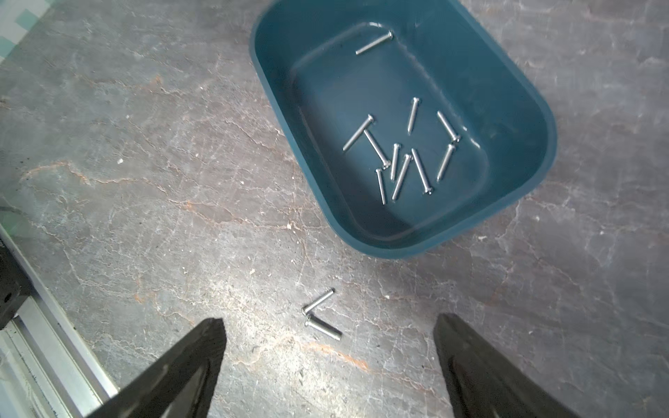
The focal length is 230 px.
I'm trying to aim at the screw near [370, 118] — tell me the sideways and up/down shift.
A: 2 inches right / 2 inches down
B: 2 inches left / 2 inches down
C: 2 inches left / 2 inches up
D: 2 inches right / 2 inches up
D

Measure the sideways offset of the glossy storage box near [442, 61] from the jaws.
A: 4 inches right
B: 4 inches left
A

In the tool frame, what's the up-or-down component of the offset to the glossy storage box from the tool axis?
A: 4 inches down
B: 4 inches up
B

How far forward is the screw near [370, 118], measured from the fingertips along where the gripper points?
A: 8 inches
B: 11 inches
A

